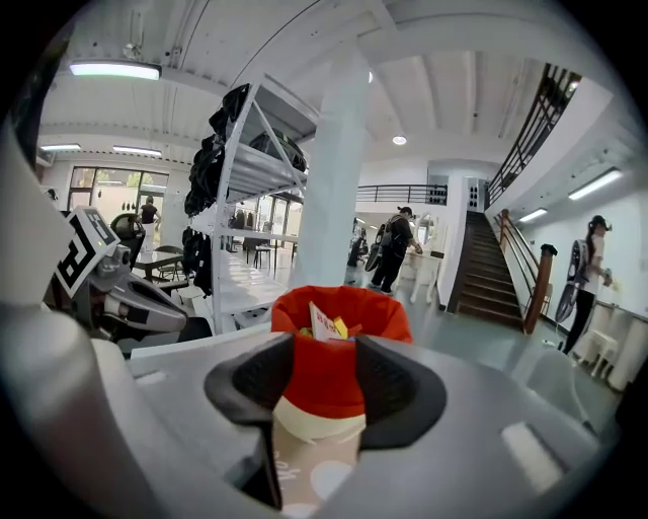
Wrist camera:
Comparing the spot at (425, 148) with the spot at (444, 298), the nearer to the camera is the spot at (444, 298).
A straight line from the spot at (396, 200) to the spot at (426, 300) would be 4.5 m long.
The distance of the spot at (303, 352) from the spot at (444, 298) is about 2.8 m.
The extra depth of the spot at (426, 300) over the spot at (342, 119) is 1.7 m.
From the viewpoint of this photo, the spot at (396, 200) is 5.5 m away.
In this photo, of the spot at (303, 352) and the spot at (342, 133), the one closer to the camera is the spot at (303, 352).
